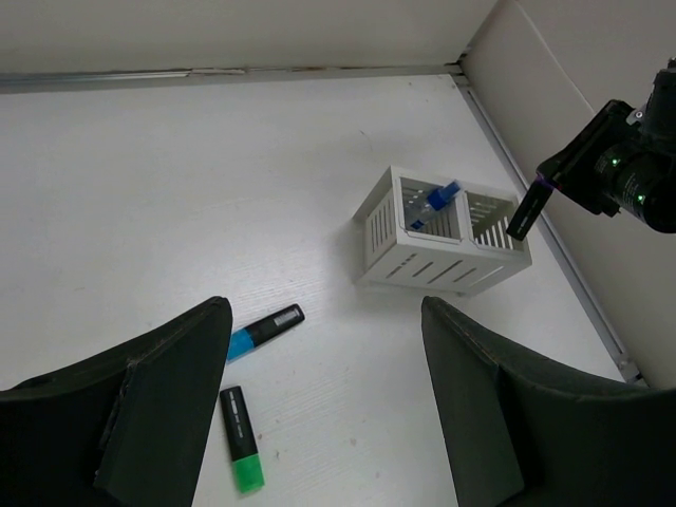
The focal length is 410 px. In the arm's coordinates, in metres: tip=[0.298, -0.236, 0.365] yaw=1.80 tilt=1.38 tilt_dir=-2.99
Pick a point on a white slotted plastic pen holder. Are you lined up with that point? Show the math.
White slotted plastic pen holder: at (463, 252)
Where the gripper would land, going straight down: (228, 414)
Gap right in the image ≈ 0.231 m
Gap up in the image ≈ 0.168 m
Image right, in the arm's axes = (cos(yaw), sin(yaw)) = (cos(1.80), sin(1.80)) = (-0.227, 0.974)
Image up, in the arm's axes = (-sin(yaw), cos(yaw)) = (-0.974, -0.227)
Move = gap right × image right + gap up × image up = 0.231 × (-0.227, 0.974) + 0.168 × (-0.974, -0.227) = (-0.216, 0.187) m
Goal = tip + move = (0.298, -0.236) + (-0.216, 0.187) = (0.082, -0.049) m
Length of the move = √((-0.216)² + 0.187²) = 0.286 m
Lined up (within 0.02 m)? 0.286 ≥ 0.02, so no
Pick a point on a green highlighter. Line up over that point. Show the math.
Green highlighter: at (247, 470)
Where the gripper would land, going straight down: (228, 414)
Gap right in the image ≈ 0.024 m
Gap up in the image ≈ -0.054 m
Image right, in the arm's axes = (cos(yaw), sin(yaw)) = (cos(1.80), sin(1.80)) = (-0.227, 0.974)
Image up, in the arm's axes = (-sin(yaw), cos(yaw)) = (-0.974, -0.227)
Move = gap right × image right + gap up × image up = 0.024 × (-0.227, 0.974) + (-0.054) × (-0.974, -0.227) = (0.047, 0.036) m
Goal = tip + move = (0.298, -0.236) + (0.047, 0.036) = (0.345, -0.200) m
Length of the move = √(0.047² + 0.036²) = 0.059 m
Already lined up (within 0.02 m)? 0.059 ≥ 0.02, so no
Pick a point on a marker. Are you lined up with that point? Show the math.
Marker: at (264, 330)
Where the gripper would land, going straight down: (228, 414)
Gap right in the image ≈ 0.030 m
Gap up in the image ≈ 0.093 m
Image right, in the arm's axes = (cos(yaw), sin(yaw)) = (cos(1.80), sin(1.80)) = (-0.227, 0.974)
Image up, in the arm's axes = (-sin(yaw), cos(yaw)) = (-0.974, -0.227)
Move = gap right × image right + gap up × image up = 0.030 × (-0.227, 0.974) + 0.093 × (-0.974, -0.227) = (-0.097, 0.008) m
Goal = tip + move = (0.298, -0.236) + (-0.097, 0.008) = (0.201, -0.228) m
Length of the move = √((-0.097)² + 0.008²) = 0.097 m
Lined up (within 0.02 m)? 0.097 ≥ 0.02, so no
